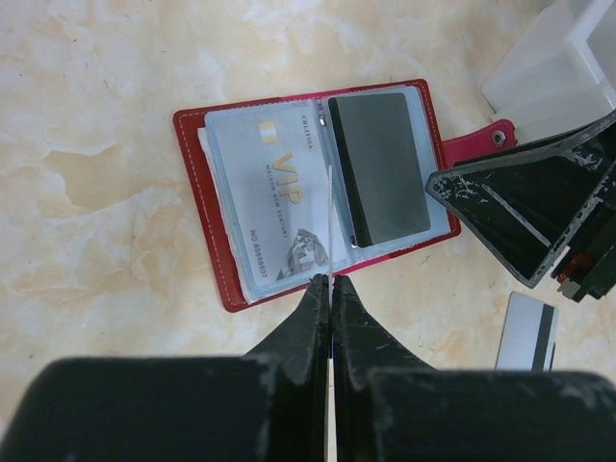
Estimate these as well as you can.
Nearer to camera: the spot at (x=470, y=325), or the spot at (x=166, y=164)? The spot at (x=166, y=164)
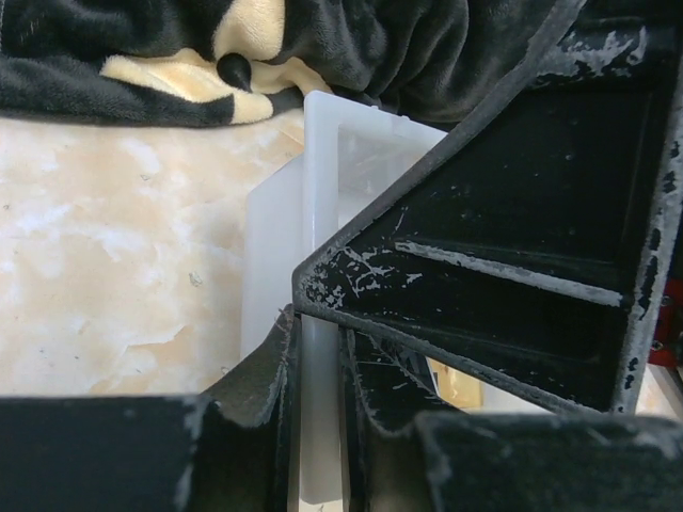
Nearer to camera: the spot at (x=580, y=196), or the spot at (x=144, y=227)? The spot at (x=580, y=196)
